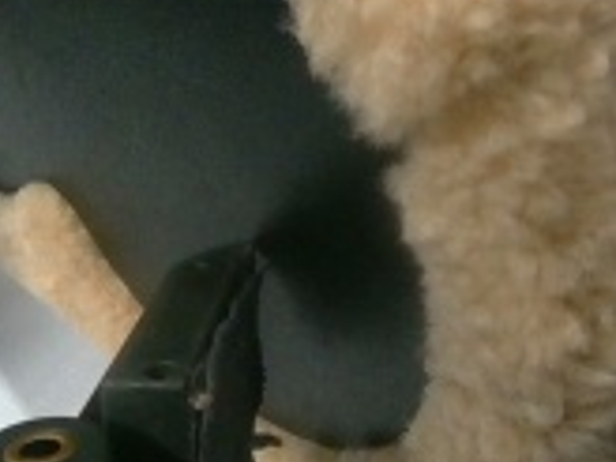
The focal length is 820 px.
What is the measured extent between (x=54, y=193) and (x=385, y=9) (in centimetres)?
12.5

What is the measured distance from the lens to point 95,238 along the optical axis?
171mm

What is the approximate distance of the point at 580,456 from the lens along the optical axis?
7.7 cm

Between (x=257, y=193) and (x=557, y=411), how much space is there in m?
0.042

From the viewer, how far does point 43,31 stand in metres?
0.116

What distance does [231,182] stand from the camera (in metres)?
0.099

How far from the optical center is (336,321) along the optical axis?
96 millimetres

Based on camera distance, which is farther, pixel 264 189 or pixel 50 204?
pixel 50 204

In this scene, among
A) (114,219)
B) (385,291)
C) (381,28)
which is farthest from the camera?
(114,219)

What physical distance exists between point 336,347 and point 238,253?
0.016m

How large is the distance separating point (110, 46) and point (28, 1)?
20mm

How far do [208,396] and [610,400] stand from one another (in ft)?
0.122

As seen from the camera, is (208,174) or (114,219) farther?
(114,219)

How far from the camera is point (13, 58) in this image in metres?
0.137

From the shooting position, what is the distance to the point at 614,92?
0.062m

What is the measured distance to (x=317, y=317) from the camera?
0.099 metres

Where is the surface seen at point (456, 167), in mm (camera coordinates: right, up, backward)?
(12, 5, -66)

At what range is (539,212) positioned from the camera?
0.066m

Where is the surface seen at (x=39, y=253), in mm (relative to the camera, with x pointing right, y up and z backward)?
(-58, -5, -182)

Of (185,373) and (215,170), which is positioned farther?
(215,170)

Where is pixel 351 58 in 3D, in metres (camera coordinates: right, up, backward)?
(0.003, 0.014, -0.065)

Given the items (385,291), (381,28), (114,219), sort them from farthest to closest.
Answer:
(114,219) > (385,291) > (381,28)
